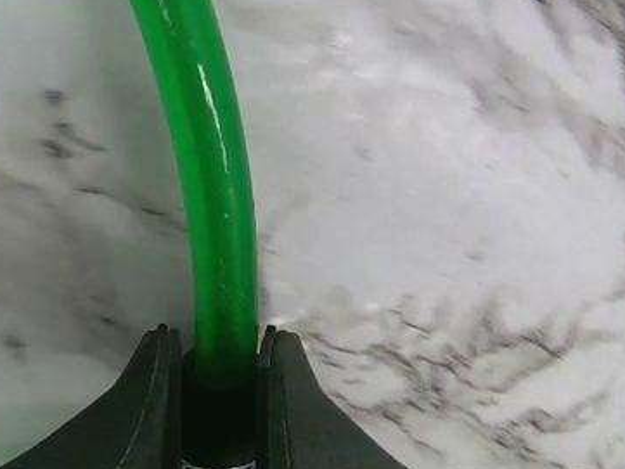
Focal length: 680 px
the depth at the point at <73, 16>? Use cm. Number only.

12.5

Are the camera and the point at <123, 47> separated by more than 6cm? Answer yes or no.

Yes.

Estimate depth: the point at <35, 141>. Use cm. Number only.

13.0

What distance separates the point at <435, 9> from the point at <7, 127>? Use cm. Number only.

9.1

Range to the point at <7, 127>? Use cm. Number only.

12.8

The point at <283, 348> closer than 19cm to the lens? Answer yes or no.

Yes.

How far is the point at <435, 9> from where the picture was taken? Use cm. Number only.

14.7

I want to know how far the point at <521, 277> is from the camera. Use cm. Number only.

17.9

